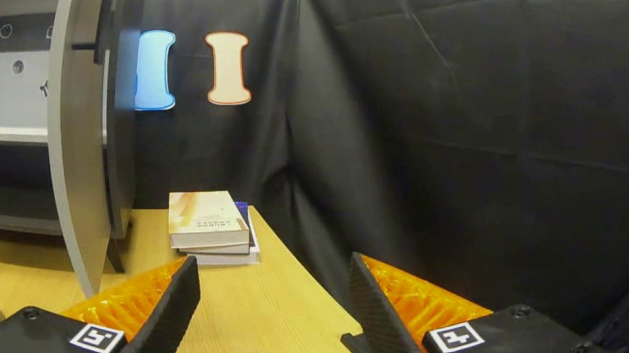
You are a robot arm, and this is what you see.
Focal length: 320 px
Question: Say the depth of the point at (374, 153).
(1) 36.0 in
(2) 19.6 in
Answer: 1

Question: What's nearer the camera in this picture, the point at (117, 273) or the point at (137, 237)?
(1) the point at (137, 237)
(2) the point at (117, 273)
Answer: 2

Question: Taking 36 in as the threshold, is the point at (510, 133) beyond it from the camera?
(1) No
(2) Yes
Answer: 1

